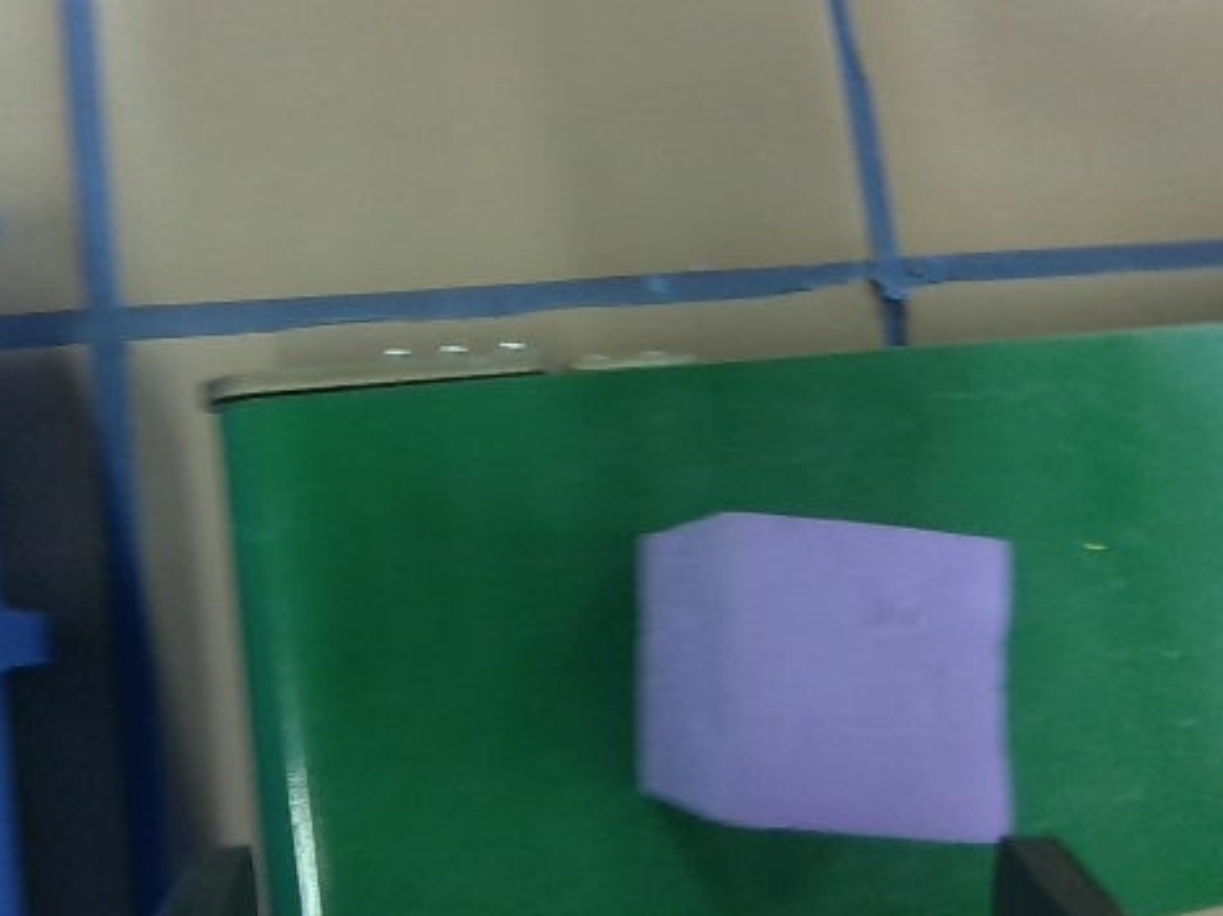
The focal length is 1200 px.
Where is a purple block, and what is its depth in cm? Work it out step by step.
Position in the image: (823, 657)
Edges: (640, 662), (1004, 688)
Span in pixels = sqrt((1004 - 640)^2 + (688 - 662)^2) = 365 px
Actual span: about 8.2 cm
Distance = focal length * actual span / span in pixels = 1200 * 8.2 / 365 = 27.0 cm
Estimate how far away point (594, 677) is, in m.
0.288
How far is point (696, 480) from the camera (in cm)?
30.0
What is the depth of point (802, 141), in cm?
38.9
